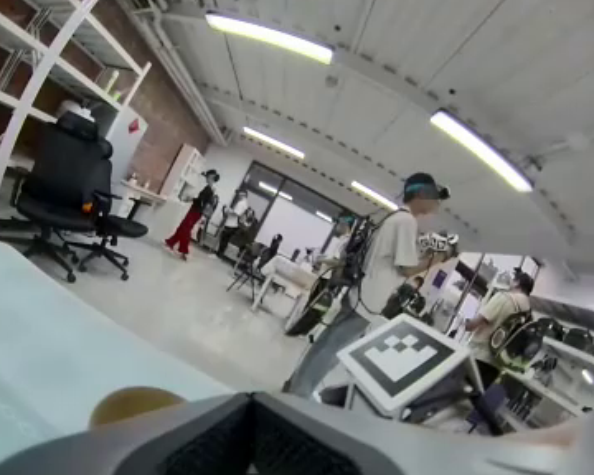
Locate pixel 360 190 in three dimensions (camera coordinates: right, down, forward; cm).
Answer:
(130.7, -97.0, 520.8)

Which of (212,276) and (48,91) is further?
(212,276)

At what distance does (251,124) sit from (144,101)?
6.726ft

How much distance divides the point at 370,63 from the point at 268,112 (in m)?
2.273

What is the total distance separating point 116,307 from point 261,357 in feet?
4.175

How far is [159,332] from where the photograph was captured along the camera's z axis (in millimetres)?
1445

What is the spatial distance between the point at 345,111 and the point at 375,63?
1036mm

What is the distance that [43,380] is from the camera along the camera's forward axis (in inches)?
5.62

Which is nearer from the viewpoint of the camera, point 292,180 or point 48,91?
point 48,91

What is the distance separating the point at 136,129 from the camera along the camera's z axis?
7.892 feet

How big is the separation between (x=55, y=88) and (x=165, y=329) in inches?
101.25

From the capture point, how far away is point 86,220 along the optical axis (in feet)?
4.399

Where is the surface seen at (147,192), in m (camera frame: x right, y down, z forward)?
(-2.349, -0.805, 3.544)

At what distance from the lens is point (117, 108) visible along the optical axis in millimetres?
1954

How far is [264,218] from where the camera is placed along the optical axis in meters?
5.144

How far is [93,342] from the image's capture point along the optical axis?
242 millimetres

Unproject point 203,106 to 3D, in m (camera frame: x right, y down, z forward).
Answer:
(-1.518, -2.343, 3.962)

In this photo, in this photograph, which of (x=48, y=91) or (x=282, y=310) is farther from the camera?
(x=282, y=310)

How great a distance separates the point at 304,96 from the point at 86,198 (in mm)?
2972

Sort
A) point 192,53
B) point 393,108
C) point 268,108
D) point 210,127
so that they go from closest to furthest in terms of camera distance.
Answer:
point 393,108 → point 192,53 → point 268,108 → point 210,127

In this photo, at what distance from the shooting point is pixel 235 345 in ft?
6.302

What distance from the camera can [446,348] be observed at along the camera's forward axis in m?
0.138

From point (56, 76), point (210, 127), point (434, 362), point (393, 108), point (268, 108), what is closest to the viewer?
point (434, 362)
